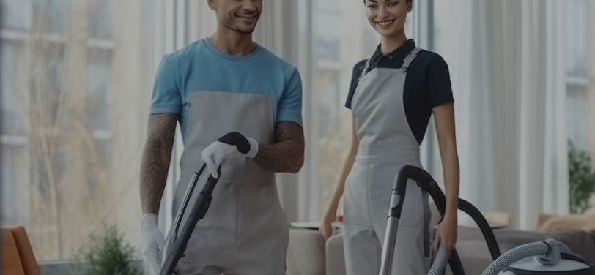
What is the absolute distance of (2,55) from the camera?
5.59 m

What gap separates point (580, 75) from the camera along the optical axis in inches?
316

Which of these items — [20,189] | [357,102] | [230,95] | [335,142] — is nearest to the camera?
[230,95]

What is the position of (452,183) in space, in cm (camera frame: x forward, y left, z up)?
(329, -51, -15)

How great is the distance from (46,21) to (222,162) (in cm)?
324

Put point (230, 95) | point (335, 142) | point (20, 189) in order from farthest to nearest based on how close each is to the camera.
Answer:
point (335, 142) → point (20, 189) → point (230, 95)

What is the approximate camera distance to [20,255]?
4.18 metres

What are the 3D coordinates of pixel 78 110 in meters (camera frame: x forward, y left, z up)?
(5.86, 1.25, 0.15)

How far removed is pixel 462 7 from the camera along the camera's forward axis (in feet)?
24.0

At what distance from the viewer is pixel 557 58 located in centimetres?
777

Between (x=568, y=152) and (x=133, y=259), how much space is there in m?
3.75

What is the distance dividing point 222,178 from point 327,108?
13.4 feet

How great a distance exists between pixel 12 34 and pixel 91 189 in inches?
38.8

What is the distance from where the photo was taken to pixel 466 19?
7.30 meters

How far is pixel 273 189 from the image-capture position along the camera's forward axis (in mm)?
2941

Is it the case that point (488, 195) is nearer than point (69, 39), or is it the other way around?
point (69, 39)

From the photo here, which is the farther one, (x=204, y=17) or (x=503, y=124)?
(x=503, y=124)

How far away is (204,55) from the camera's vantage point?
2.90 meters

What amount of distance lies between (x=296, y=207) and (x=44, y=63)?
1.80m

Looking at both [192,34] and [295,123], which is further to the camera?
[192,34]

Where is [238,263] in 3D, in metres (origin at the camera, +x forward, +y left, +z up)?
(2.86, 0.17, -0.36)

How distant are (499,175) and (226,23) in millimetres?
4831

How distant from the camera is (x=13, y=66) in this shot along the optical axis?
5585mm
